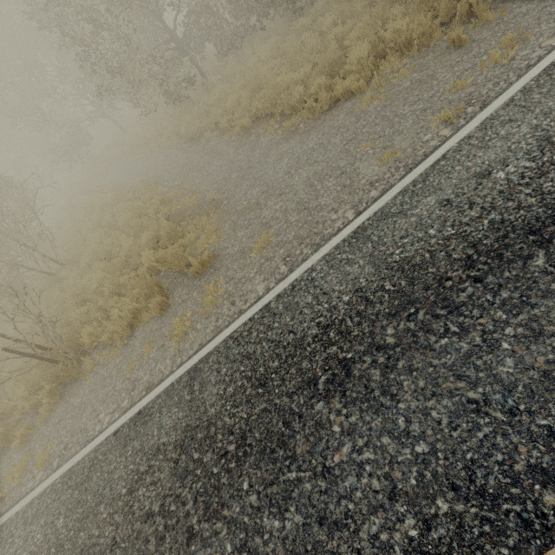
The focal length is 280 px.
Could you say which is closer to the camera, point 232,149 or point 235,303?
point 235,303

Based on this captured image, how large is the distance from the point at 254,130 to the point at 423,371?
9.48 metres

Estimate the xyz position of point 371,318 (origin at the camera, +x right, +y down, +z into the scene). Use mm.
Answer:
(1120, 490, 3303)

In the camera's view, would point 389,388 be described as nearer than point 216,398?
Yes

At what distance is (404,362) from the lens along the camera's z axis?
284 centimetres

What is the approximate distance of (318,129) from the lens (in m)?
7.01

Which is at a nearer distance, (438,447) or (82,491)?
(438,447)

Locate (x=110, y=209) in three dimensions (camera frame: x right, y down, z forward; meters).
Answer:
(-7.75, -3.16, 12.88)

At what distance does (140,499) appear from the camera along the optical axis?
12.3 ft

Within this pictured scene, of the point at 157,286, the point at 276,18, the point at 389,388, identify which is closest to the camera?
the point at 389,388

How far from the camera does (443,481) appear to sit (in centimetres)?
222

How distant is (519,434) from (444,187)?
9.65 feet

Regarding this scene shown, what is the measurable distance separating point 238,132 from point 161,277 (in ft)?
21.3

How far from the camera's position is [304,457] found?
113 inches

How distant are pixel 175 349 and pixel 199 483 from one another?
2494 millimetres

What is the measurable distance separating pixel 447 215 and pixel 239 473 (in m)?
3.98

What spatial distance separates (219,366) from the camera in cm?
428

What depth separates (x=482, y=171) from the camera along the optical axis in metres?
3.56

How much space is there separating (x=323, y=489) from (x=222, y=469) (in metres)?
1.31

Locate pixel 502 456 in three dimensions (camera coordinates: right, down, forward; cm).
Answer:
(172, 136, 212)

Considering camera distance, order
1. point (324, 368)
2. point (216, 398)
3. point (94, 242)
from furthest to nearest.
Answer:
point (94, 242)
point (216, 398)
point (324, 368)

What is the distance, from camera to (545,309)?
244 centimetres

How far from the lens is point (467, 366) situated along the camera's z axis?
253cm
